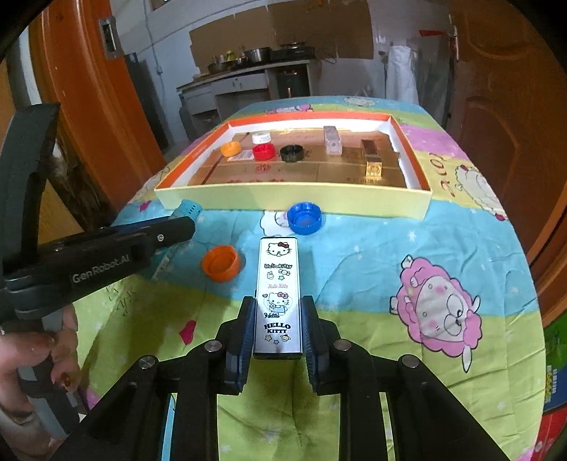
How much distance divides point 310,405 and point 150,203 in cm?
31.1

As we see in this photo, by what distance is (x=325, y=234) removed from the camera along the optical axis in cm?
18.6

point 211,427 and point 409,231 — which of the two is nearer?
point 211,427

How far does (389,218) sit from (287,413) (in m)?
0.173

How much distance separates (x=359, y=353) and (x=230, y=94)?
2.198 m

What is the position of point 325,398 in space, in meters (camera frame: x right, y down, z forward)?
(0.024, 0.094, 0.098)

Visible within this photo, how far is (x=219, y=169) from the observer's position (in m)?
0.297

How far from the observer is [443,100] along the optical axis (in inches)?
37.35

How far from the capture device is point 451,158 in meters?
0.259

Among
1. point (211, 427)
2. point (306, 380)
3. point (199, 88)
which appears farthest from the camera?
point (199, 88)

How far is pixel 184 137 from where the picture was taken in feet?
8.385

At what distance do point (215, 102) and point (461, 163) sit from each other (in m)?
1.940

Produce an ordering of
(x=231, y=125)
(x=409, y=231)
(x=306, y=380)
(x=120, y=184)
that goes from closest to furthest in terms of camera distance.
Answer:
(x=306, y=380), (x=409, y=231), (x=120, y=184), (x=231, y=125)

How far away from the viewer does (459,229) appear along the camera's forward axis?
165 mm

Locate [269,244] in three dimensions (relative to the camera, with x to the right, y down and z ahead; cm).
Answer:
(-0.9, 0.9, 14.6)

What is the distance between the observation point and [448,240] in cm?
16.0

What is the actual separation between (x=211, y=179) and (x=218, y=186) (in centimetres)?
8.4

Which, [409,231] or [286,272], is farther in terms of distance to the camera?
[409,231]

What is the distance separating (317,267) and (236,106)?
2.189 m

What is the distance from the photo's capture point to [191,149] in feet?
1.318

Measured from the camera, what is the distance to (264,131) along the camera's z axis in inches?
15.18

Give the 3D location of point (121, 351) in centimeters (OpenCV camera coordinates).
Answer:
(-13.7, 10.0, 13.1)

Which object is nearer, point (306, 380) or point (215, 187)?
point (306, 380)
